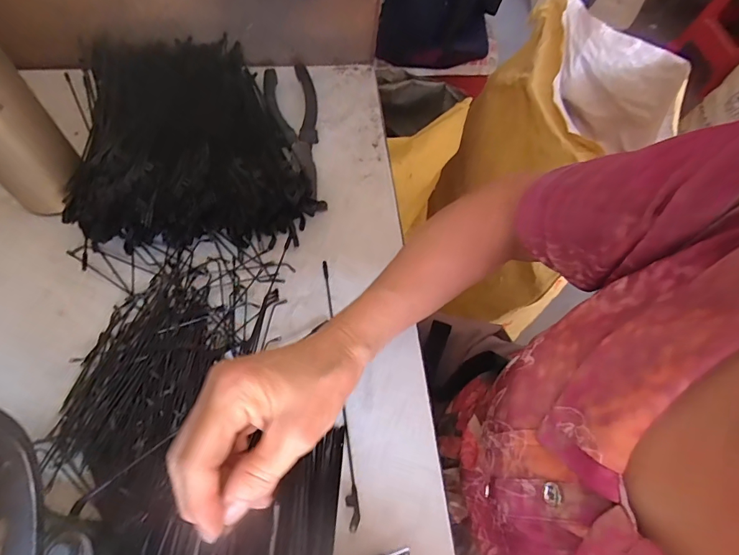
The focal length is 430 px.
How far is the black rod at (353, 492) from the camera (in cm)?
33.6
